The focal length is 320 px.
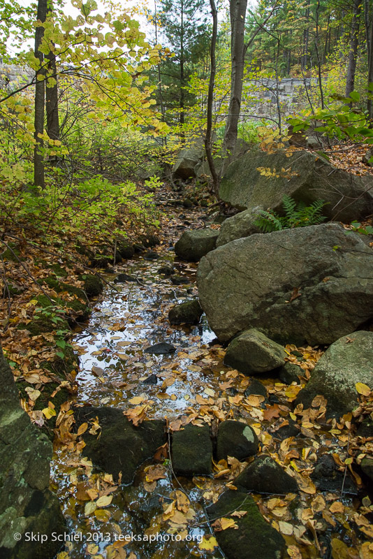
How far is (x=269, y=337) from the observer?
4359 millimetres

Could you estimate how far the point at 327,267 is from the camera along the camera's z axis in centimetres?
424

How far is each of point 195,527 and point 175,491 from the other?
1.04 ft

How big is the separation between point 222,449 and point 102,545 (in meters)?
1.16

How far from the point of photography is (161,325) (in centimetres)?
522

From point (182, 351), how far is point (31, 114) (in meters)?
3.67

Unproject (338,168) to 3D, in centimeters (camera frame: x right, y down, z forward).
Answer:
(302, -222, 628)

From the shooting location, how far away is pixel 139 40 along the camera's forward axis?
3115 millimetres

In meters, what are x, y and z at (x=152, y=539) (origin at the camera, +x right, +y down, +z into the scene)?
(-0.24, 1.82, 2.21)

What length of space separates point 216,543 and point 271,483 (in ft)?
1.95

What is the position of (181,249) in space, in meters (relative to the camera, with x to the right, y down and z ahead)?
(-0.14, -0.79, 8.43)

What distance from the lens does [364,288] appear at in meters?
3.90

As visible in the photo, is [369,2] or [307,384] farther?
[369,2]

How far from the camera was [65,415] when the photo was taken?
3.15 meters

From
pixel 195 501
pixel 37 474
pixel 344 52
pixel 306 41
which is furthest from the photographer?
pixel 306 41

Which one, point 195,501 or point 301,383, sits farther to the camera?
point 301,383

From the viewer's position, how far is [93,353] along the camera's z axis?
4.41 m

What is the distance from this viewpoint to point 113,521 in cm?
231

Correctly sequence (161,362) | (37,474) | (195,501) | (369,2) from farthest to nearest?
(369,2)
(161,362)
(195,501)
(37,474)

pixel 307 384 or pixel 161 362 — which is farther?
pixel 161 362

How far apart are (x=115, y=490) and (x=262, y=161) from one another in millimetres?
7589

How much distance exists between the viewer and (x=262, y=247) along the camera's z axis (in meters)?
4.70

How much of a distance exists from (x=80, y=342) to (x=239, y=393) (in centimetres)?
242
